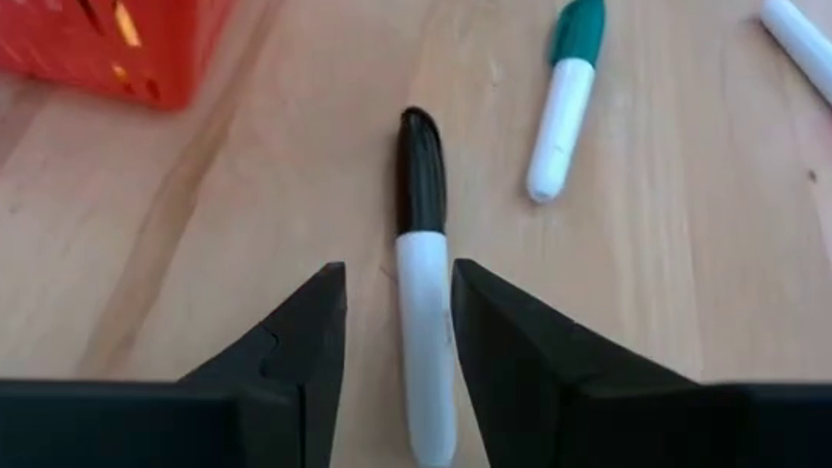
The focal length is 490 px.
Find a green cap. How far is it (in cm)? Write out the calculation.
Pixel: (580, 26)
Opposite edges: (557, 25), (602, 34)
Size in pixels = sqrt((602 - 557)^2 + (34 - 25)^2) = 46 px
True size: about 1.5 cm
Depth = focal length * true size / size in pixels = 490 * 1.5 / 46 = 16.0 cm
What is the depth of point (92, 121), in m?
0.130
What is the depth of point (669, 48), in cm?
18.5
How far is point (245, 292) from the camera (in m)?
0.119
